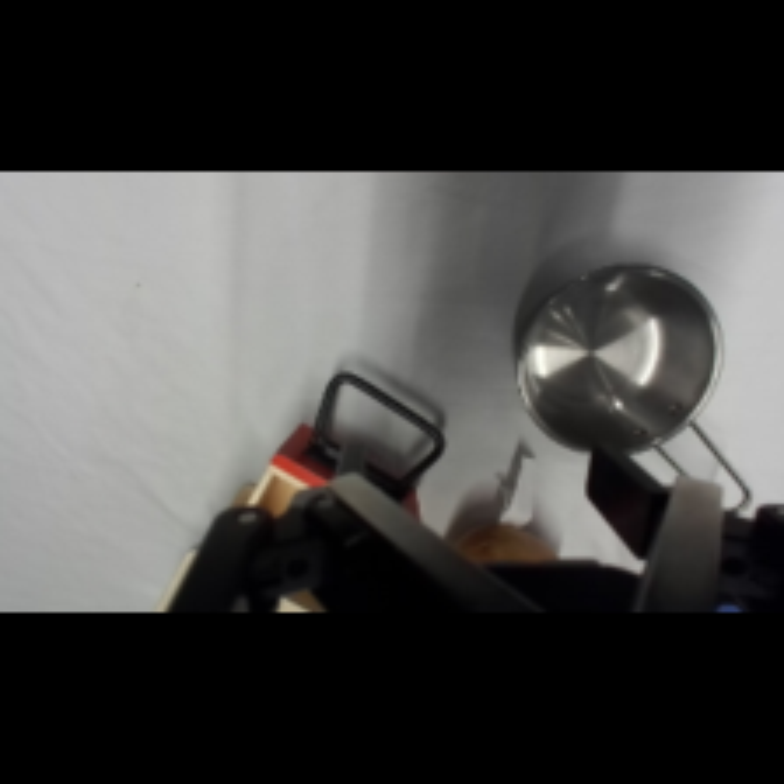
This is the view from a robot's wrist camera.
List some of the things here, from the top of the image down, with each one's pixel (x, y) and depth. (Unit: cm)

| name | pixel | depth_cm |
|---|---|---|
| stainless steel pot | [628, 358] | 33.7 |
| brown round object | [495, 544] | 32.6 |

